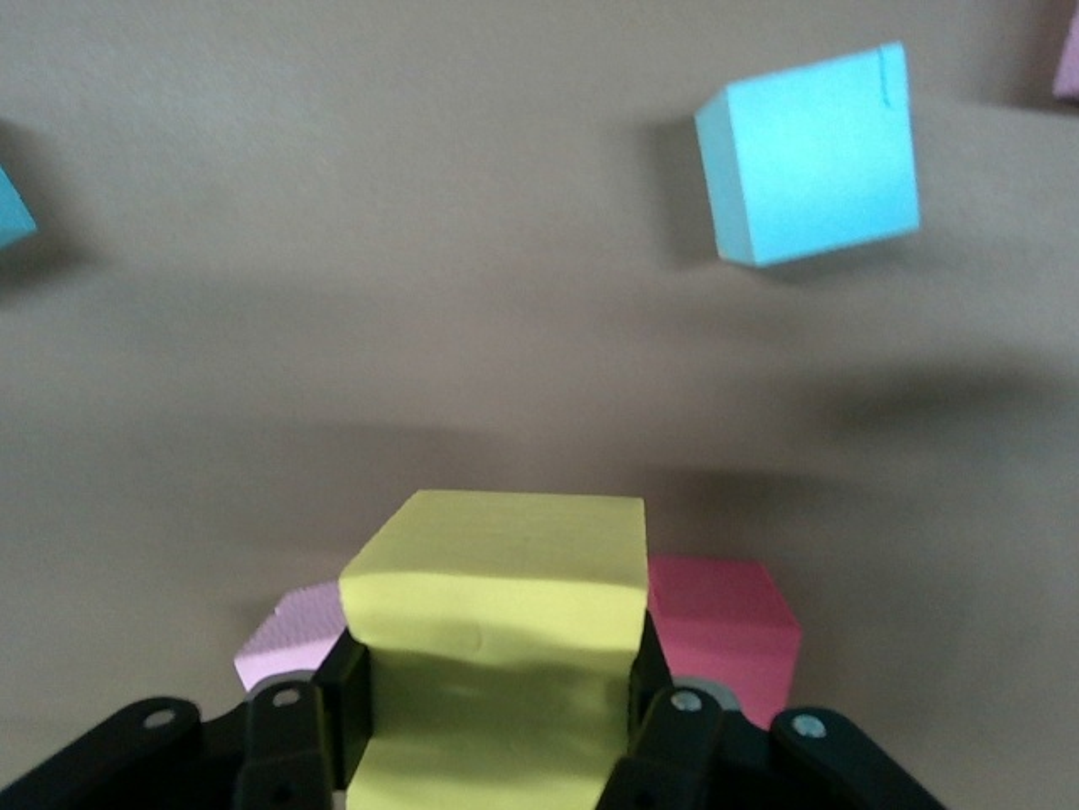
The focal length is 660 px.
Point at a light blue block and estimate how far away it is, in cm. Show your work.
Position in the image: (806, 147)
Opposite edges: (706, 182), (911, 135)
Size in the image = √((911 − 706)² + (182 − 135)²) = 210 px
True size ≈ 7.6 cm
Depth = focal length × true size ÷ size in the image = 660 × 7.6 ÷ 210 = 23.9 cm
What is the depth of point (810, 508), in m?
0.32
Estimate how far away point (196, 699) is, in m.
0.36
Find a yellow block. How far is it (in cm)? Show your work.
Position in the image: (496, 603)
Opposite edges: (371, 650), (636, 650)
Size in the image = 636 − 371 = 265 px
True size ≈ 5.5 cm
Depth = focal length × true size ÷ size in the image = 660 × 5.5 ÷ 265 = 13.7 cm
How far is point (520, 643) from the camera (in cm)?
13.4
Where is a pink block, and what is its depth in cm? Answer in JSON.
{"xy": [729, 628], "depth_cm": 27.1}
